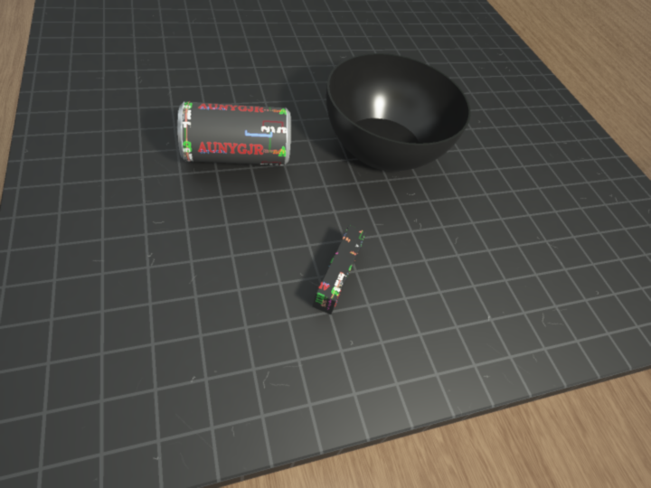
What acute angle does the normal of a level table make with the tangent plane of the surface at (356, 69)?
roughly 9 degrees

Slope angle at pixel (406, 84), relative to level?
roughly 69 degrees

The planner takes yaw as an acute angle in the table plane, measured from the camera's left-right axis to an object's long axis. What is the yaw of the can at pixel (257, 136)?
roughly 5 degrees

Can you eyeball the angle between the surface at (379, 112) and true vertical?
roughly 44 degrees

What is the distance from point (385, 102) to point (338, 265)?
roughly 11.6 inches

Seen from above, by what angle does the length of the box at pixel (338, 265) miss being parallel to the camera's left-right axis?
roughly 68 degrees

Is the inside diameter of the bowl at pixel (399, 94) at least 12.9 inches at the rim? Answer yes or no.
no

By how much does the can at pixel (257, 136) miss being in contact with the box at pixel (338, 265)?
roughly 4.5 inches

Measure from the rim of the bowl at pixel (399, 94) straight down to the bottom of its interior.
roughly 2.9 inches

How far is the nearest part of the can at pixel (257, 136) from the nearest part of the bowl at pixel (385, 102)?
roughly 1.8 inches

